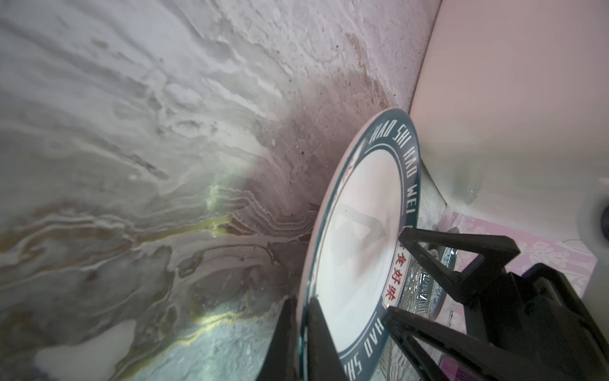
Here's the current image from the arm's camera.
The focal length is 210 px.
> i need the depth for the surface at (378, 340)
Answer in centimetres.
17.5 centimeters
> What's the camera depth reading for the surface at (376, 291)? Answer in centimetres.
18.2 centimeters
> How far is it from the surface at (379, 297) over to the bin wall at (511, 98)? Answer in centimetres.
16.6 centimeters
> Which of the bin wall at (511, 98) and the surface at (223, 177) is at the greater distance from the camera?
the bin wall at (511, 98)
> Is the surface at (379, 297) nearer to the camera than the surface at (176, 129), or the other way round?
the surface at (176, 129)
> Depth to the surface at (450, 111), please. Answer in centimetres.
16.6 centimeters
